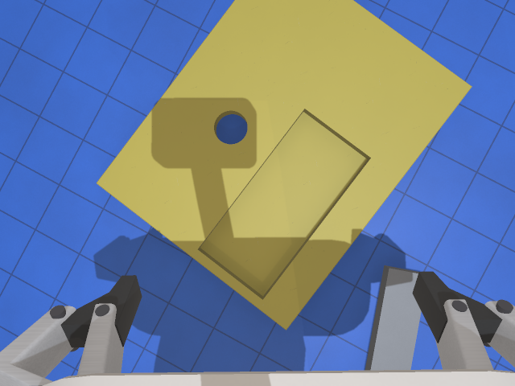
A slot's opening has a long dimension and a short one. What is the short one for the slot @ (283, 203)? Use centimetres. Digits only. 5
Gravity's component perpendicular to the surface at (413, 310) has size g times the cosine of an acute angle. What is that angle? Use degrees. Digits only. 0
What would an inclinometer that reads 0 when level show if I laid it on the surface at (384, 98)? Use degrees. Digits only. 0
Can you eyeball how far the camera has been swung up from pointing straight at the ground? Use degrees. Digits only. 2
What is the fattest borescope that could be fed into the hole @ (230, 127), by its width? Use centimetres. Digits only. 2
